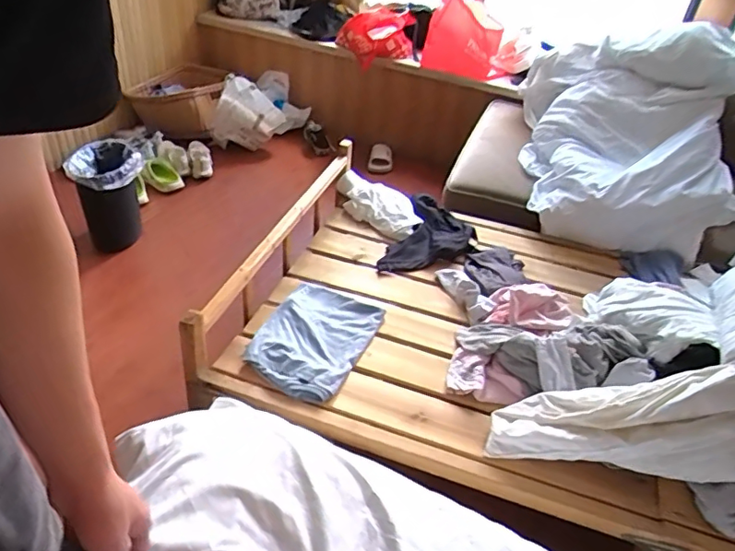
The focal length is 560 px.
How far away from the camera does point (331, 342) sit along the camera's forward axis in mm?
1336

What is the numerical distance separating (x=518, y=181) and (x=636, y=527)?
1.37m

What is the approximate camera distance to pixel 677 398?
1.12 meters

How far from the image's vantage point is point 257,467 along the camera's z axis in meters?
0.82

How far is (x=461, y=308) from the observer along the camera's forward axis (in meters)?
1.51

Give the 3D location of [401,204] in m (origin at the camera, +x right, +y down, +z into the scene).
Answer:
(0.109, -0.229, 1.799)

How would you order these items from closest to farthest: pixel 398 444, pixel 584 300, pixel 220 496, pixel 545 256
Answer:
pixel 220 496 → pixel 398 444 → pixel 584 300 → pixel 545 256

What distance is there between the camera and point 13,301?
1.290 feet

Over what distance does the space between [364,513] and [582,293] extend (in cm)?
112.8

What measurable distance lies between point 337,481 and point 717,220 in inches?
75.55

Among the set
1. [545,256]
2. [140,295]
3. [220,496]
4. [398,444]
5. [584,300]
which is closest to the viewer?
[220,496]

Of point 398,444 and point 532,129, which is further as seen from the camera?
point 532,129

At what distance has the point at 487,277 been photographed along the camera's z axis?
1.59m

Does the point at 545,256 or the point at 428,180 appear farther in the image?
the point at 428,180

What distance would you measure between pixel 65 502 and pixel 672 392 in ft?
3.54

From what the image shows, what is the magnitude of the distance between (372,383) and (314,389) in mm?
151

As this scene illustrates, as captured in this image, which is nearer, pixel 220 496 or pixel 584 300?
pixel 220 496

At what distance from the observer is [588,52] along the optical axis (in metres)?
2.37

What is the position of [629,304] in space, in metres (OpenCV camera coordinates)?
(0.689, 0.077, 1.480)

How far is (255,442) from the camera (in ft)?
2.83

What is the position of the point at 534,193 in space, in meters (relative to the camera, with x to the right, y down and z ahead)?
(0.590, -0.288, 1.987)

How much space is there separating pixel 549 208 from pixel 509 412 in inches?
37.75

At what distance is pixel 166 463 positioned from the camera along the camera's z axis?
33.04 inches
